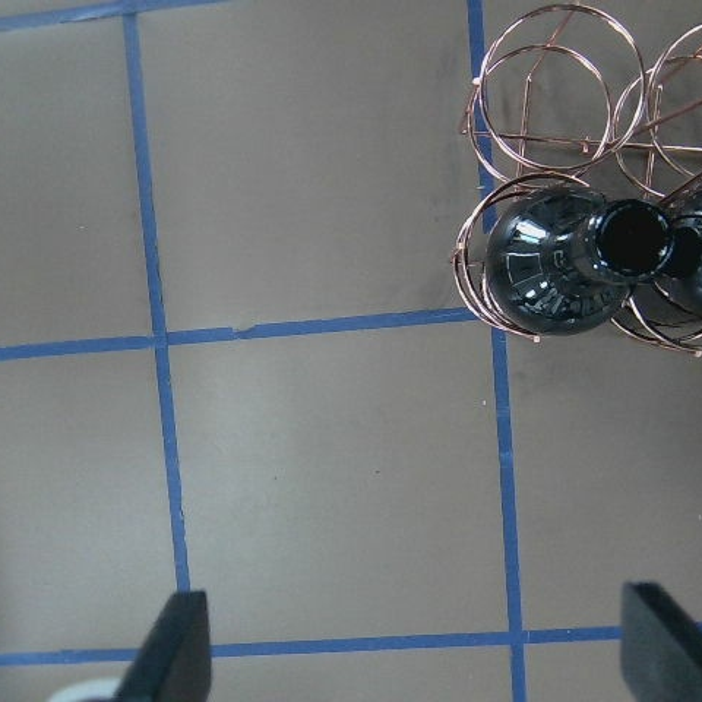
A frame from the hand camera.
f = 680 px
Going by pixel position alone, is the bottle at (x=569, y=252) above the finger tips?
Yes.
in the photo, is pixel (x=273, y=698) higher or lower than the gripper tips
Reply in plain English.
In the photo, pixel (x=273, y=698) appears lower than the gripper tips.
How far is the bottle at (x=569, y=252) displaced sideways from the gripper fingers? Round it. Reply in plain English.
Lining my fingers up with the bottle at (x=569, y=252) takes a sideways move of 7 centimetres right.
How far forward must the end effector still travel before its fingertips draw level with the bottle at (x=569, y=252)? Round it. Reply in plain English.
To be level with the bottle at (x=569, y=252), the gripper must still advance 12 centimetres.
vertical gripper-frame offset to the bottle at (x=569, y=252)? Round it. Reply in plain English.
Seen from the wrist camera, the bottle at (x=569, y=252) sits off the gripper axis vertically, at 9 centimetres up.
